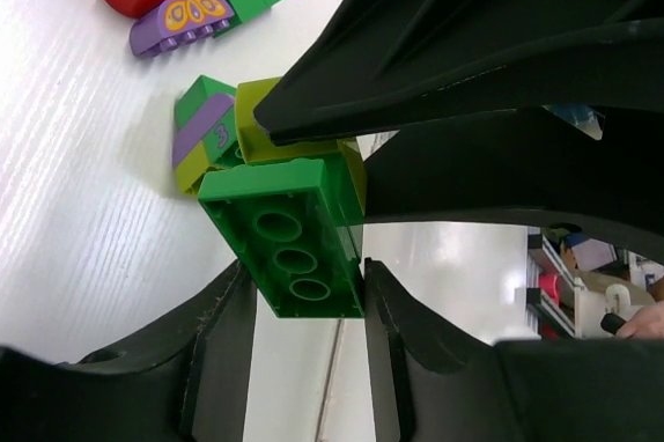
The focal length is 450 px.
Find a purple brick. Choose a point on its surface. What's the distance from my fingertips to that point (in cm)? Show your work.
Where the fingertips would meet: at (310, 269), depth ≈ 14.9 cm
Purple brick: at (185, 19), depth ≈ 26.4 cm
Ahead = object depth - fingertip depth = 26.4 - 14.9 = 11.5 cm
Right of the fingertips ≈ -7.8 cm
Down from the fingertips ≈ -13.2 cm
Straight-line distance = sqrt(ahead^2 + right^2 + down^2) = sqrt(11.5^2 + (-7.8)^2 + (-13.2)^2) = 19.2 cm
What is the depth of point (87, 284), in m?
0.24
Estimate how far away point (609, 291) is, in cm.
104.0
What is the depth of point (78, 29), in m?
0.24
